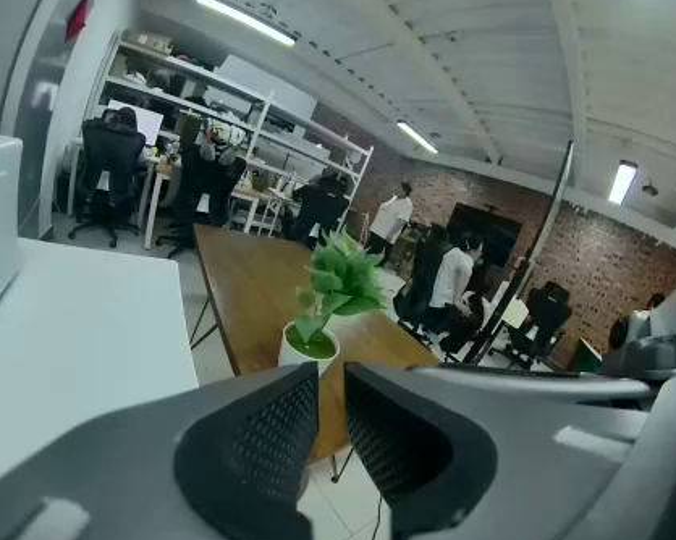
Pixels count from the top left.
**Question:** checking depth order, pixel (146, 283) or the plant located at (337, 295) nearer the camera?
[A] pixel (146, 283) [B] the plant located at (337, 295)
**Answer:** [B]

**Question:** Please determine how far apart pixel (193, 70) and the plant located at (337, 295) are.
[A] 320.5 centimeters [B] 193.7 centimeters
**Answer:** [A]

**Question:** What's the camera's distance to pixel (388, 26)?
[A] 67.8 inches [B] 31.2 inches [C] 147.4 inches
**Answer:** [A]

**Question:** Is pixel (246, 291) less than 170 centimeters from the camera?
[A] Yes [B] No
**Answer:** [A]

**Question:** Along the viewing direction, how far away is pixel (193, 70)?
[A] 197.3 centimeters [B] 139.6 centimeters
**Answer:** [A]

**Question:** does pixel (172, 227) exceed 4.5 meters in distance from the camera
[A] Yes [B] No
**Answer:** [B]

